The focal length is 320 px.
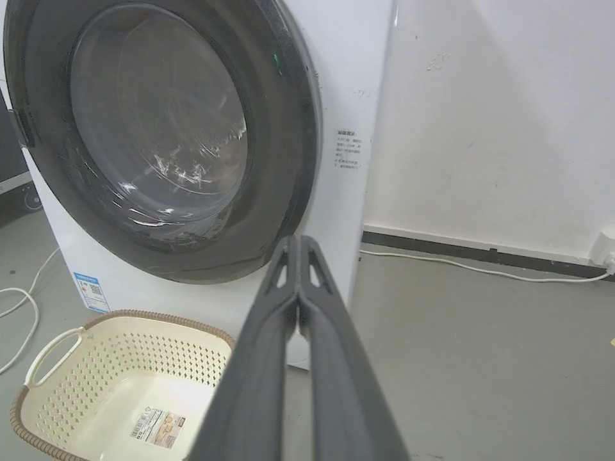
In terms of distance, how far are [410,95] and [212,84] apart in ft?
1.908

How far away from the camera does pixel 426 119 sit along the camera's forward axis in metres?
0.839

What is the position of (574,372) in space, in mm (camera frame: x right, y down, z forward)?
(565, 302, 669)

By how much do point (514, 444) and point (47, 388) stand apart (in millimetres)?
780

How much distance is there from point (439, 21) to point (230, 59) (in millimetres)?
625

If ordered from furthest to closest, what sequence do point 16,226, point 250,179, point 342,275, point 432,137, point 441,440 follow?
1. point 16,226
2. point 432,137
3. point 441,440
4. point 342,275
5. point 250,179

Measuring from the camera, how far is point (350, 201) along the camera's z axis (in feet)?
1.363

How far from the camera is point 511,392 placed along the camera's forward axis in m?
0.630

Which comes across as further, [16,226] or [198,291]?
[16,226]

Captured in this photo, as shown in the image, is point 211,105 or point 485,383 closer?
point 211,105

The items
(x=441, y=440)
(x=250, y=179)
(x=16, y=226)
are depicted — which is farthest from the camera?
(x=16, y=226)

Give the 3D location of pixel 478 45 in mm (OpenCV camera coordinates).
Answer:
(398, -433, 733)

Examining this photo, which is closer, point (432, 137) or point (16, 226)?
point (432, 137)

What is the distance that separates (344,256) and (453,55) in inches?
24.40

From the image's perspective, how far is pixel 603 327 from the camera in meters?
0.777

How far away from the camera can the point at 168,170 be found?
0.517m

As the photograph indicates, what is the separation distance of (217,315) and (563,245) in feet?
3.188

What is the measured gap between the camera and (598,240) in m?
0.886

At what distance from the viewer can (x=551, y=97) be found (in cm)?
75.1

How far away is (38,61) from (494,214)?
3.509 feet

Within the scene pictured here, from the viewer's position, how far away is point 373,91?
345 mm

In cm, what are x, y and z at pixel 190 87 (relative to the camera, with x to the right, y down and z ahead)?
(-16.7, -20.5, 43.5)

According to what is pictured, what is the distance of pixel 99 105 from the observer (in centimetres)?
47.3
